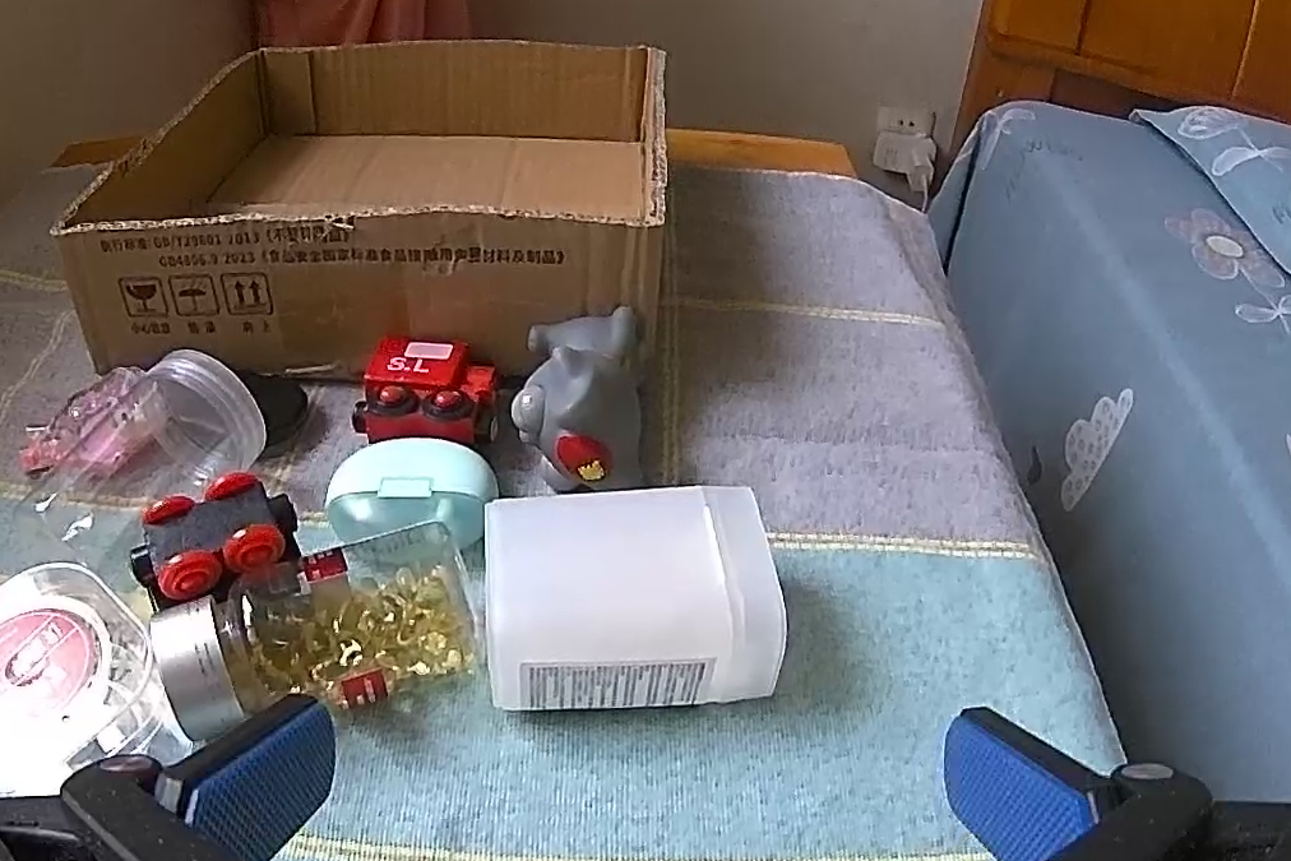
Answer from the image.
Is a leftward sweep from the image centre the one that risks meeting the red toy engine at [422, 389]?
a: yes b: no

a

Suppose a half-photo thumbnail must include the part of the cardboard box at [422, 170]. Which half, left or right, should it show?
a: left b: right

a

If the photo is revealed on screen with a downward wipe, which of the red toy engine or the white plastic bottle at [614, 596] shows up first?
a: the white plastic bottle b: the red toy engine

b

After applying np.flipud to the image, which would appear higher, the white plastic bottle at [614, 596] or the red toy engine?
a: the white plastic bottle b: the red toy engine

a

For a person standing where the camera is and facing the same way, which hand, left or right, is nearer to the red toy engine?
a: left b: right

a

